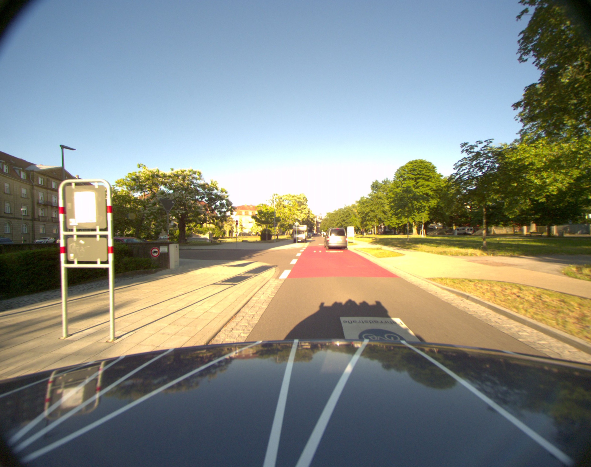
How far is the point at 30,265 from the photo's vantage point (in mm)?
8198

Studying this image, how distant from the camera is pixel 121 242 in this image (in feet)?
44.7

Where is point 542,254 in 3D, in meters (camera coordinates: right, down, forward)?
(12.16, 0.92, 10.26)

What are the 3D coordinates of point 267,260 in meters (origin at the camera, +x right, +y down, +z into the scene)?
(-1.70, 1.47, 12.13)

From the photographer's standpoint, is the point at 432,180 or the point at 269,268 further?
the point at 432,180

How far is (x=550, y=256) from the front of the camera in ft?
31.6

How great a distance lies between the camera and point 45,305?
15.8ft

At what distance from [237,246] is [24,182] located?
199 feet

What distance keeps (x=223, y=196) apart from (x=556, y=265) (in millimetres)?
30221

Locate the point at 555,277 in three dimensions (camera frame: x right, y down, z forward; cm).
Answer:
(782, 126, 628)

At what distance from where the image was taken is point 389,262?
10712mm

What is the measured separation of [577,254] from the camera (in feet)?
35.2

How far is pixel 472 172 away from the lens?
11.3 m

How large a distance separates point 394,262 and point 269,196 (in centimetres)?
3462

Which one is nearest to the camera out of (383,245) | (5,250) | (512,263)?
(512,263)

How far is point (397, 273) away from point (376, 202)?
27.2 meters

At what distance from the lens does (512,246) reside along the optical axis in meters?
16.1

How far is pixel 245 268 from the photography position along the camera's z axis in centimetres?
957

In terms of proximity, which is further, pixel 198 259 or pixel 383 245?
pixel 383 245

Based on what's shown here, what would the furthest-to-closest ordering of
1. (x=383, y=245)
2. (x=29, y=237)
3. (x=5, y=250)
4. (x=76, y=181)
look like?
(x=76, y=181), (x=29, y=237), (x=383, y=245), (x=5, y=250)

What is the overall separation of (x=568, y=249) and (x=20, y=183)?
85.2 meters

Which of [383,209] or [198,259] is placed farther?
[383,209]

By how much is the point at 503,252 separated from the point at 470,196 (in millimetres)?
3512
